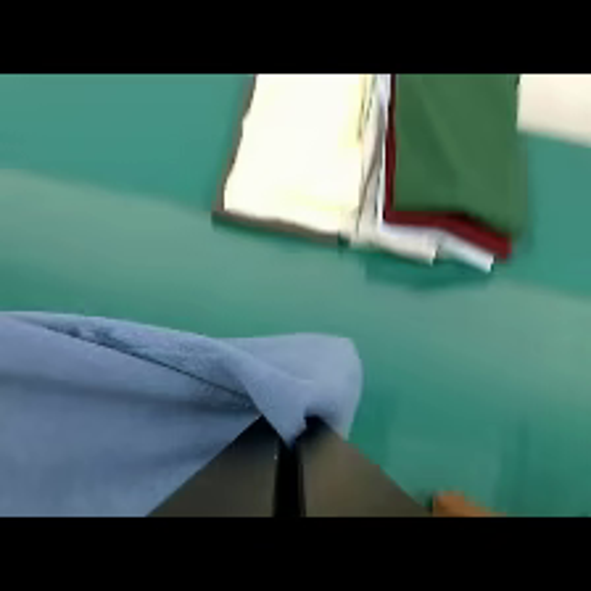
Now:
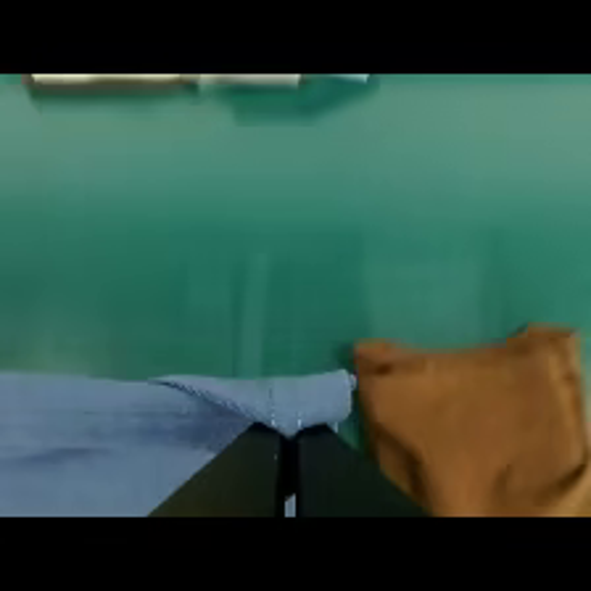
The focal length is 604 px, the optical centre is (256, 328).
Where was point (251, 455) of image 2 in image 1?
on the gripper
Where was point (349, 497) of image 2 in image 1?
on the gripper
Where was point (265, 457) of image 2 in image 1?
on the gripper
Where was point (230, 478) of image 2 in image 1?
on the gripper
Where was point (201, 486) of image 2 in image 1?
on the gripper
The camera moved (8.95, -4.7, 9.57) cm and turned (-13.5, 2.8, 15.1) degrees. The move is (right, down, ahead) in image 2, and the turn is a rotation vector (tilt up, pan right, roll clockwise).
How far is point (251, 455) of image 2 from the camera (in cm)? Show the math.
Same point in image 1: it moves with the camera, so can't triangulate
Depth by eye ~ 13.2 cm
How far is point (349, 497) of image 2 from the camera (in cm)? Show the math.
Same point in image 1: it moves with the camera, so can't triangulate
Depth by eye ~ 11.8 cm
